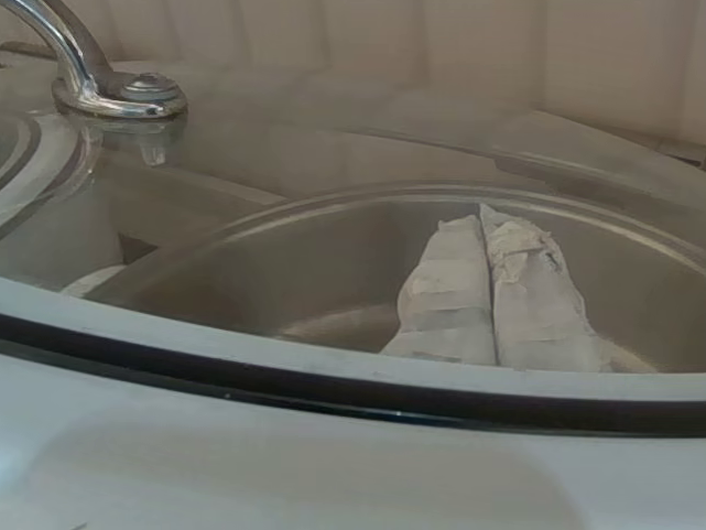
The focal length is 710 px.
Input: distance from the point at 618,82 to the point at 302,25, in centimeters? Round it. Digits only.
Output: 22
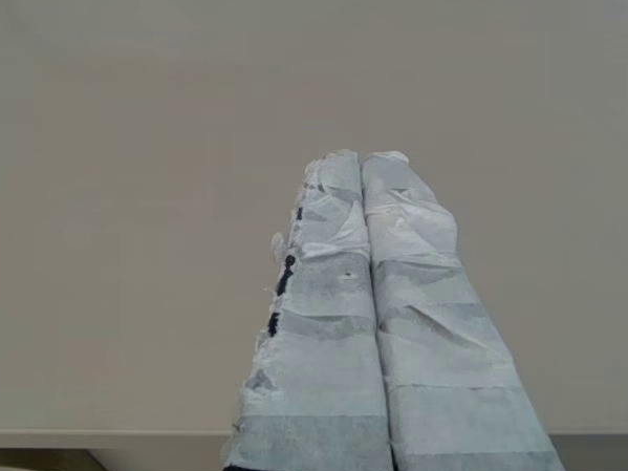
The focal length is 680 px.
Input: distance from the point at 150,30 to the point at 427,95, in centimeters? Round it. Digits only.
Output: 15
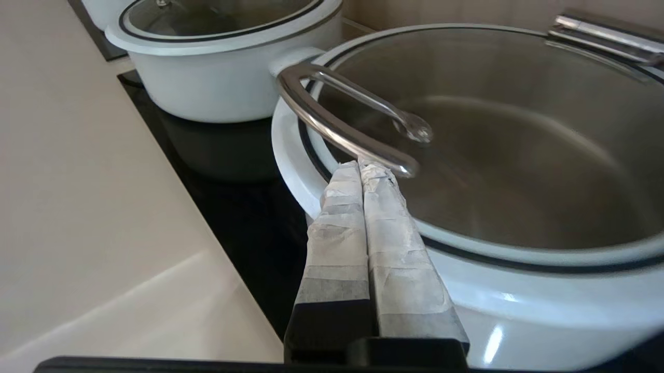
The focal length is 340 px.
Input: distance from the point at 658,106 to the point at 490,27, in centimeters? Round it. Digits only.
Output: 17
